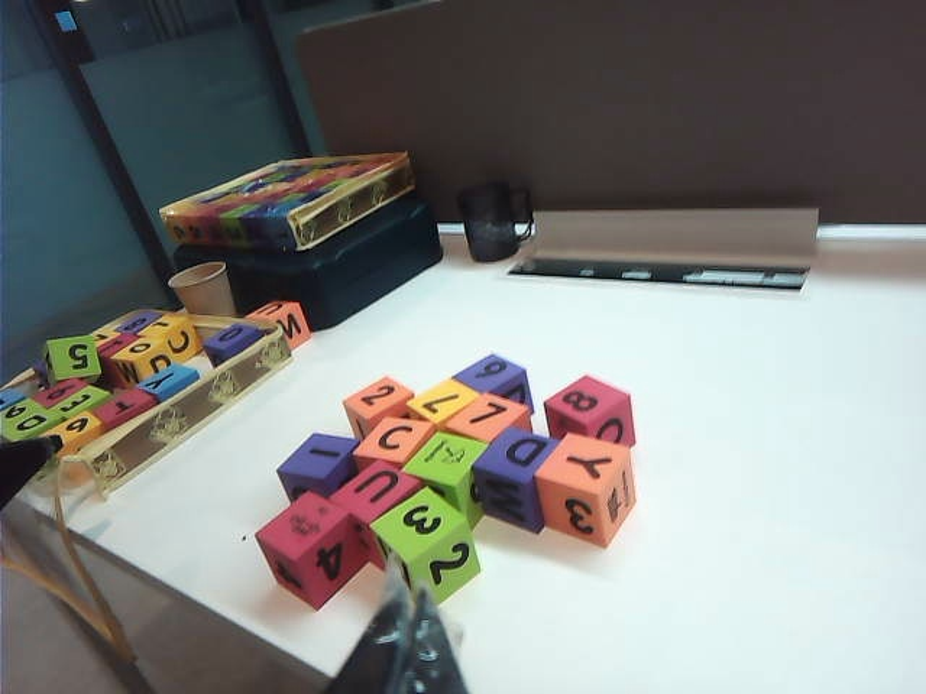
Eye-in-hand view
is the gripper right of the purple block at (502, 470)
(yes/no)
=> No.
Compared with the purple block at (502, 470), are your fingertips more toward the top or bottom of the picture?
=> Bottom.
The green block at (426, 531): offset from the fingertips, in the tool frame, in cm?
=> Left: 2.6 cm; down: 25.4 cm; forward: 24.7 cm.
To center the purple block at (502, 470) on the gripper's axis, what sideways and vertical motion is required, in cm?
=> Right: 2.5 cm; down: 24.4 cm.
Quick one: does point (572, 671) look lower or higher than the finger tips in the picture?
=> Lower.
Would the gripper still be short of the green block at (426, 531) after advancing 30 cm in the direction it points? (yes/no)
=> No.
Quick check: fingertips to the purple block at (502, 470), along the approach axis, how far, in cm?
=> Approximately 29.6 cm.
